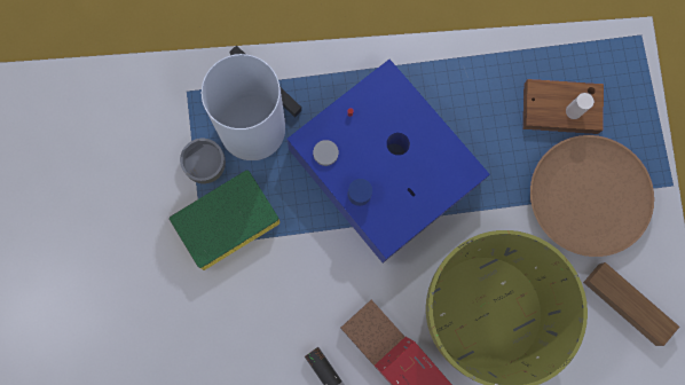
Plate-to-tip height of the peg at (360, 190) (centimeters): 2.4
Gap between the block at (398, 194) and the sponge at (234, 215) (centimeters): 5.8
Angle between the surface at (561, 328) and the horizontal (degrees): 82
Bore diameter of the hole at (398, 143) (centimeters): 2.8
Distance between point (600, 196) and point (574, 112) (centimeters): 11.1
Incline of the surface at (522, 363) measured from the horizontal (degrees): 79
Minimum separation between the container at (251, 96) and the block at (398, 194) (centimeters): 1.1
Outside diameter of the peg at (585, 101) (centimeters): 2.0
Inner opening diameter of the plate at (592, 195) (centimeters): 14.8
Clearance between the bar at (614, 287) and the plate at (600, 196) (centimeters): 0.7
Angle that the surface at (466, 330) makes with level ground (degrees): 0
